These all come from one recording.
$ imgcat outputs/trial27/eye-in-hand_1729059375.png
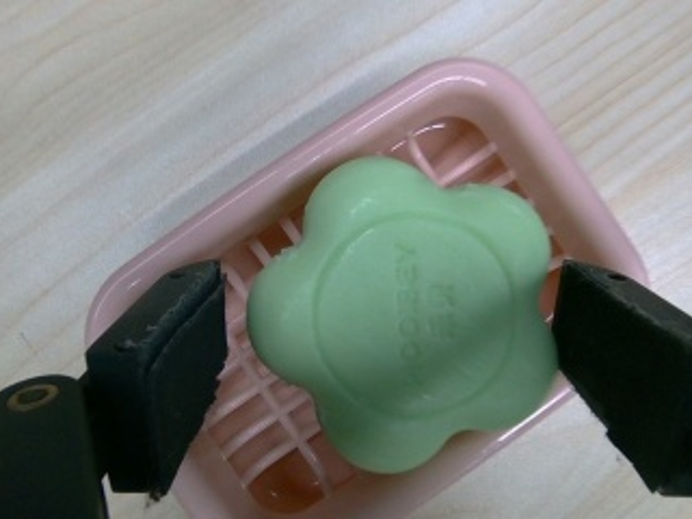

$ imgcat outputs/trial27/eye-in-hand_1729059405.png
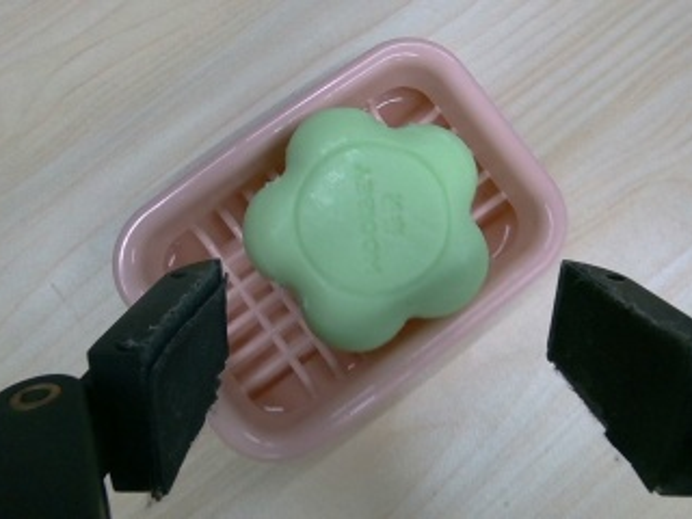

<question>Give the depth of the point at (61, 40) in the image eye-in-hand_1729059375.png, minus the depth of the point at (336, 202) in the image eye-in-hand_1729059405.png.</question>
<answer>0.022 m</answer>
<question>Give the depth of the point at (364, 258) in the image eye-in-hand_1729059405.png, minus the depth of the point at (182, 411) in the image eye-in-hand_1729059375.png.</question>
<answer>0.043 m</answer>
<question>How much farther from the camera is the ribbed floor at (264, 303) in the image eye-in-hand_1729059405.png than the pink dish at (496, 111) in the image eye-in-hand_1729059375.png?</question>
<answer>0.034 m</answer>
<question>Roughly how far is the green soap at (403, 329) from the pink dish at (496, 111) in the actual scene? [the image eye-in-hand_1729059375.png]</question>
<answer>0.062 m</answer>
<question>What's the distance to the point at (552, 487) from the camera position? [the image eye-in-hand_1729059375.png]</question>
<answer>0.141 m</answer>
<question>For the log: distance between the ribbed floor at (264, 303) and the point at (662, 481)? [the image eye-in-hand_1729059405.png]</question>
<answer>0.110 m</answer>
